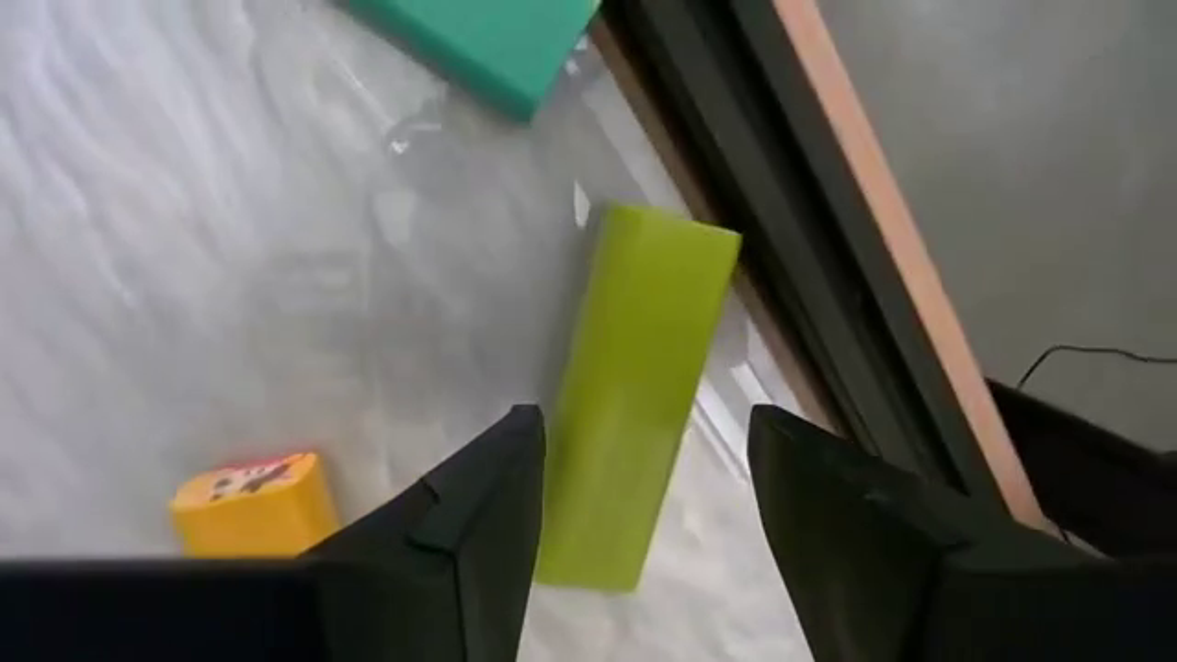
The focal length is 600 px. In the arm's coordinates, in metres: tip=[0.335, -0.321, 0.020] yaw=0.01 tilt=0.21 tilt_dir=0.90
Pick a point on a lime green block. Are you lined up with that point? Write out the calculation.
Lime green block: pixel (644, 388)
Going straight down, the gripper lands at: (646, 433)
Offset right in the picture ≈ -0.001 m
Offset up in the picture ≈ 0.009 m
Picture right, in the arm's axes = (cos(yaw), sin(yaw)) = (cos(0.01), sin(0.01)) = (1.000, 0.010)
Picture up, in the arm's axes = (-sin(yaw), cos(yaw)) = (-0.010, 1.000)
Move = offset right × picture right + offset up × picture up = -0.001 × (1.000, 0.010) + 0.009 × (-0.010, 1.000) = (-0.001, 0.009) m
Target = tip + move = (0.335, -0.321) + (-0.001, 0.009) = (0.334, -0.312) m
Length of the move = √((-0.001)² + 0.009²) = 0.009 m
Lined up (within 0.02 m)? 0.009 < 0.02, so yes
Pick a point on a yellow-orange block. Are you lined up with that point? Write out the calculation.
Yellow-orange block: pixel (249, 501)
Going straight down, the gripper lands at: (646, 433)
Offset right in the picture ≈ -0.072 m
Offset up in the picture ≈ -0.012 m
Picture right, in the arm's axes = (cos(yaw), sin(yaw)) = (cos(0.01), sin(0.01)) = (1.000, 0.010)
Picture up, in the arm's axes = (-sin(yaw), cos(yaw)) = (-0.010, 1.000)
Move = offset right × picture right + offset up × picture up = -0.072 × (1.000, 0.010) + (-0.012) × (-0.010, 1.000) = (-0.072, -0.013) m
Target = tip + move = (0.335, -0.321) + (-0.072, -0.013) = (0.263, -0.334) m
Length of the move = √((-0.072)² + (-0.013)²) = 0.073 m
Lined up (within 0.02 m)? 0.073 ≥ 0.02, so no
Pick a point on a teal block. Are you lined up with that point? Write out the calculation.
Teal block: pixel (480, 39)
Going straight down, the gripper lands at: (646, 433)
Offset right in the picture ≈ -0.028 m
Offset up in the picture ≈ 0.066 m
Picture right, in the arm's axes = (cos(yaw), sin(yaw)) = (cos(0.01), sin(0.01)) = (1.000, 0.010)
Picture up, in the arm's axes = (-sin(yaw), cos(yaw)) = (-0.010, 1.000)
Move = offset right × picture right + offset up × picture up = -0.028 × (1.000, 0.010) + 0.066 × (-0.010, 1.000) = (-0.029, 0.066) m
Target = tip + move = (0.335, -0.321) + (-0.029, 0.066) = (0.306, -0.255) m
Length of the move = √((-0.029)² + 0.066²) = 0.072 m
Lined up (within 0.02 m)? 0.072 ≥ 0.02, so no
